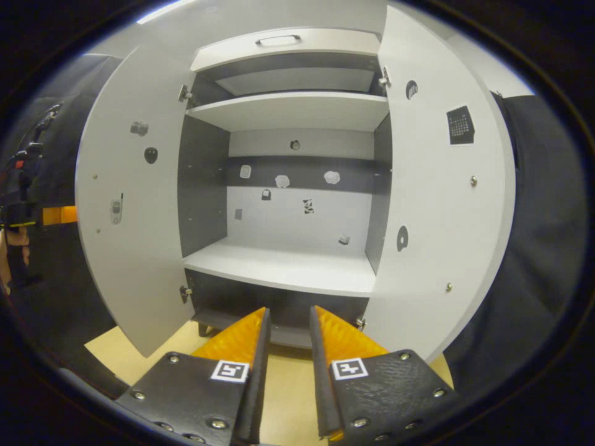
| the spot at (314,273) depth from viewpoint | 44.6 centimetres. |
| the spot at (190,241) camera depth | 47.5 centimetres. |
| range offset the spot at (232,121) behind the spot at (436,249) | 30.5 centimetres. |
